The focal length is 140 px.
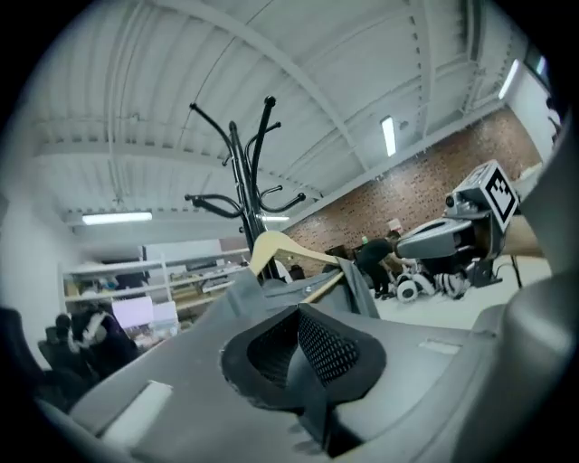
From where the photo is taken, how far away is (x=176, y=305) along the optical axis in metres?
1.649

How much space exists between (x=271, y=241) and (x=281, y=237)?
0.090ft

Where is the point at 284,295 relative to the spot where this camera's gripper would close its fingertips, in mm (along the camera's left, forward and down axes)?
(22, 120, 57)

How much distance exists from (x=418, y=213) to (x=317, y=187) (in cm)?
246.6

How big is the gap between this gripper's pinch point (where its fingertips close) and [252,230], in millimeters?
208

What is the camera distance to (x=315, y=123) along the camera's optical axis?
1596 millimetres

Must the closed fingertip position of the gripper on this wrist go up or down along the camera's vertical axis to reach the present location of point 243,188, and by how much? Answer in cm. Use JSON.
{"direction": "up", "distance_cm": 15.8}

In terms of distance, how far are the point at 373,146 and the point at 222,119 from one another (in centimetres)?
271.0

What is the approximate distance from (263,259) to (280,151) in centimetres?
214.2

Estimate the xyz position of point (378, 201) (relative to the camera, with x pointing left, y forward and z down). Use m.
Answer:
(-2.006, 2.836, -0.752)

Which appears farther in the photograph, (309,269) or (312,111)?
(309,269)

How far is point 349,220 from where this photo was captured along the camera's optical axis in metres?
3.298

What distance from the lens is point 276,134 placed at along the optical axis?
5.246ft

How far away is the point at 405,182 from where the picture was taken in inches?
95.04

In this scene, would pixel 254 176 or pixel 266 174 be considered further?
pixel 266 174

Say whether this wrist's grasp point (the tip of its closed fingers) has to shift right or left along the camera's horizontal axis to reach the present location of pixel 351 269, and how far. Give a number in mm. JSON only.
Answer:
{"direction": "right", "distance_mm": 149}

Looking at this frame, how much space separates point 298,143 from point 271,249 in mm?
2163

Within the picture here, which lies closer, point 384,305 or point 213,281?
point 384,305

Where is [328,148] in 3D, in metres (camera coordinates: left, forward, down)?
(-0.655, 2.185, -1.525)

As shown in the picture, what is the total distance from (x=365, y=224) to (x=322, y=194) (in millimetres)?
1487

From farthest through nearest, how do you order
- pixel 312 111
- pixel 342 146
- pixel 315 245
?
1. pixel 315 245
2. pixel 342 146
3. pixel 312 111

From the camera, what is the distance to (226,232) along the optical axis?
3.400 meters

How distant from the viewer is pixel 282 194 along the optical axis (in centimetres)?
307.7

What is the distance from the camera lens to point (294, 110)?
4.350ft

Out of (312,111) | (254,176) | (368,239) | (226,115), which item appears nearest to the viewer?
(254,176)

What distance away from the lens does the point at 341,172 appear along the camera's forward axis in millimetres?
2993

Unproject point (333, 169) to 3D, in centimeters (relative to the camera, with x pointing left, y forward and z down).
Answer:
(-91.8, 283.3, -143.4)
